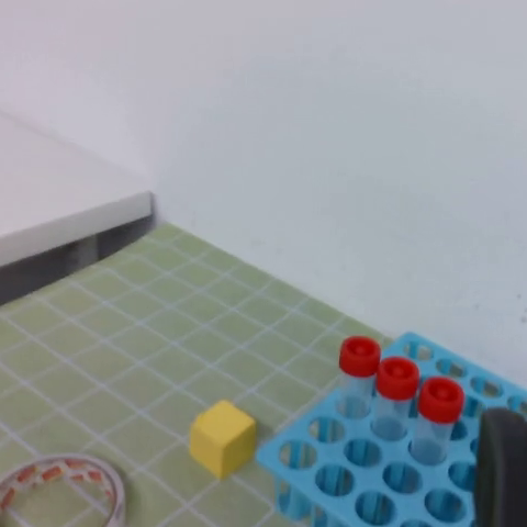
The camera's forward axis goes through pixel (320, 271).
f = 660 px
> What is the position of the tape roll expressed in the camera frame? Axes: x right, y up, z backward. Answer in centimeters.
[-18.3, -14.7, -51.0]
